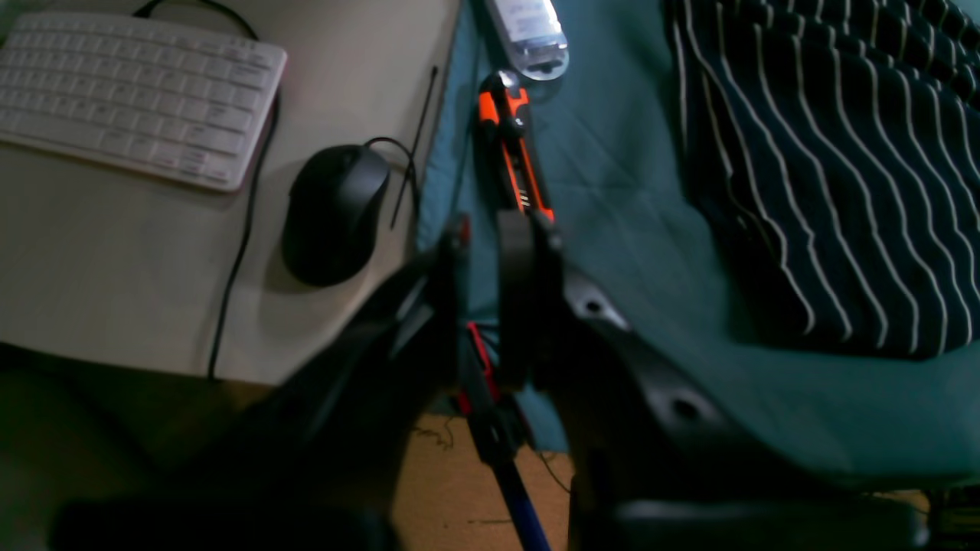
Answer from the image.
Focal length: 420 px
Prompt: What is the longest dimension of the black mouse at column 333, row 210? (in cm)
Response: I make the black mouse at column 333, row 210 about 10.4 cm.

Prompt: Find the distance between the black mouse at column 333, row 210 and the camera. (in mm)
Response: Around 276 mm.

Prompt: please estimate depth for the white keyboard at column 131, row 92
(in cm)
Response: Maybe 31.7 cm.

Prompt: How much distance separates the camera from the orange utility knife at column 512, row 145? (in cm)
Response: I'd say 31.3 cm.

